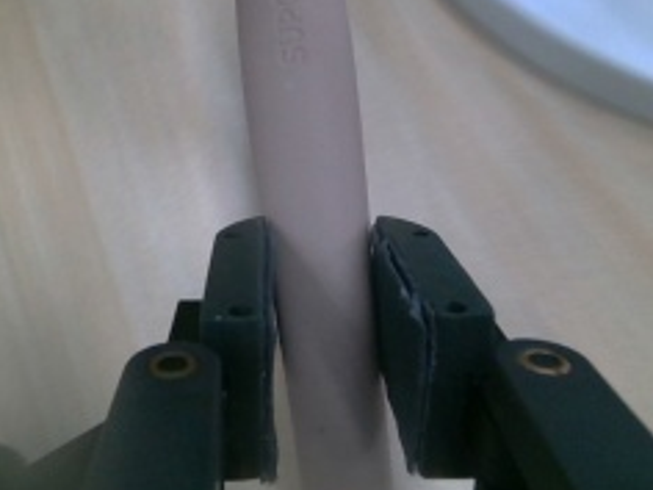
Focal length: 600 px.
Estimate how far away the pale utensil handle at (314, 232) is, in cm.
9.5
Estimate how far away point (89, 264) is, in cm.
13.7
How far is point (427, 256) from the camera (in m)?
0.088
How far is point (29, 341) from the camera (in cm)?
13.0
